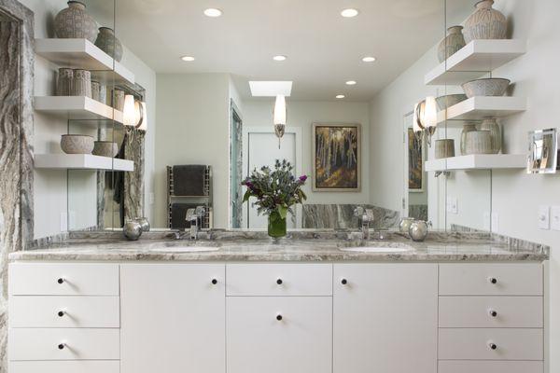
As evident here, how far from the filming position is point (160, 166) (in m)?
2.68

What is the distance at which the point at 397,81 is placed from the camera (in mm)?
2701

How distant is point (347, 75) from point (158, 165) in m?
1.41

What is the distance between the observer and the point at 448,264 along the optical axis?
2072mm

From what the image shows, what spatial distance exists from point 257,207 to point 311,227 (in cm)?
38

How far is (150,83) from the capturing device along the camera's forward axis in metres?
2.70

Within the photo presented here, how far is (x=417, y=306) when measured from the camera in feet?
6.78

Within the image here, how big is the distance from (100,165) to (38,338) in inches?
39.2

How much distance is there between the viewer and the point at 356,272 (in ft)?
6.81

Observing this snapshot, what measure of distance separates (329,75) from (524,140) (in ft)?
4.02

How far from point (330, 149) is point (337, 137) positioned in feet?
0.32

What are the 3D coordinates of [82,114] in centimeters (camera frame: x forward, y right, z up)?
(244, -120, 44)

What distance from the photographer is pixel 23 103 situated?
2.14 m

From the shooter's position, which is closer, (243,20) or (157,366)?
(157,366)

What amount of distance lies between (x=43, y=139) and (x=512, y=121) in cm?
270

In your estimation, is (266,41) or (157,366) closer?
(157,366)

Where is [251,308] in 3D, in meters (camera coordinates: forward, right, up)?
(2.08, -0.15, -0.63)

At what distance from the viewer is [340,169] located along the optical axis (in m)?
2.63

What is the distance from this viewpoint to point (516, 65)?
224 cm

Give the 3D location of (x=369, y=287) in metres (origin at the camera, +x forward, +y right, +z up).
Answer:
(2.07, 0.46, -0.52)
